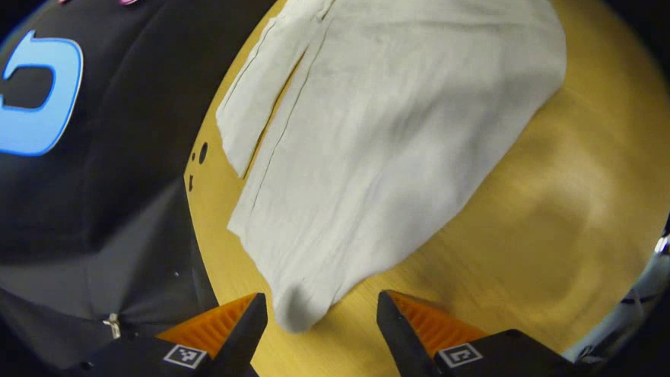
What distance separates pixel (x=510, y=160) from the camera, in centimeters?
10.6 cm.
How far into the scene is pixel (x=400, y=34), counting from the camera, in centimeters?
16.5 cm.
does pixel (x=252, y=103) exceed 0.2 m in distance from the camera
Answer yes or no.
Yes.
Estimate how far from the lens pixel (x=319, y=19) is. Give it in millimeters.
252 mm.
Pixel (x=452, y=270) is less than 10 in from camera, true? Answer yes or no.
Yes.
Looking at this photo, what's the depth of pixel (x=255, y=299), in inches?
5.2 in.
